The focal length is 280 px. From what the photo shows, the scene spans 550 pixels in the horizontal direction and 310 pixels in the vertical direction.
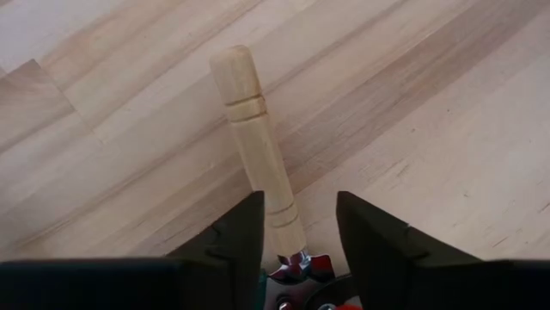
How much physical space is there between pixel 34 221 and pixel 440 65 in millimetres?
215

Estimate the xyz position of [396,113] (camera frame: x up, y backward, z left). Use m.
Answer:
(0.024, -0.148, -0.064)

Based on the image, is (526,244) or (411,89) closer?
(411,89)

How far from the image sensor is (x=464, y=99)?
15.4 cm

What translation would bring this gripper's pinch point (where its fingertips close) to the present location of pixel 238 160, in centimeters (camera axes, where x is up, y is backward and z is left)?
(1.8, -2.7, 2.9)

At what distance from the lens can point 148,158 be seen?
0.130 meters

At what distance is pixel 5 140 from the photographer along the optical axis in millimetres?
120

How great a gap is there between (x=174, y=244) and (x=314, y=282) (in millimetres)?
72

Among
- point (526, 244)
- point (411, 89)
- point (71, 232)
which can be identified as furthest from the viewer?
point (526, 244)

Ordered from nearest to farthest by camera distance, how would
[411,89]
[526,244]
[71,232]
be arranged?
[71,232], [411,89], [526,244]

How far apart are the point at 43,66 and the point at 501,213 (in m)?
0.250

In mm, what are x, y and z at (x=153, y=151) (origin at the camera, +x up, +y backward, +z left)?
(3, -130, 58)

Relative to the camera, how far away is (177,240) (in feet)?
0.443

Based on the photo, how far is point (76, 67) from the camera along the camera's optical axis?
12.2cm

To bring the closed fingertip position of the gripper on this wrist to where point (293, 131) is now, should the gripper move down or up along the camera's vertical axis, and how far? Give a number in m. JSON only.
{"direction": "up", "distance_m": 0.032}

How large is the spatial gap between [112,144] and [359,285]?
11.8cm

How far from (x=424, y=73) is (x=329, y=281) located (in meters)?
0.120

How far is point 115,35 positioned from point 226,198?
0.089 metres

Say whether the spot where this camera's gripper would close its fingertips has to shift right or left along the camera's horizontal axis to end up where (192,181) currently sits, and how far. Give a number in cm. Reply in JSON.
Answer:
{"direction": "left", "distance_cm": 5.1}

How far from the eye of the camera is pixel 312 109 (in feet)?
0.461

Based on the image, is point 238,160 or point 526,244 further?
point 526,244

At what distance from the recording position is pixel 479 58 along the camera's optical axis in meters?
0.153

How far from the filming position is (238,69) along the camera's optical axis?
10.5 centimetres

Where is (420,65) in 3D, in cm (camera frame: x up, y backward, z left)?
(4.9, -14.8, -7.7)

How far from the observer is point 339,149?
0.474ft

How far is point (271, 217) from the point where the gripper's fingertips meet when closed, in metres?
0.021
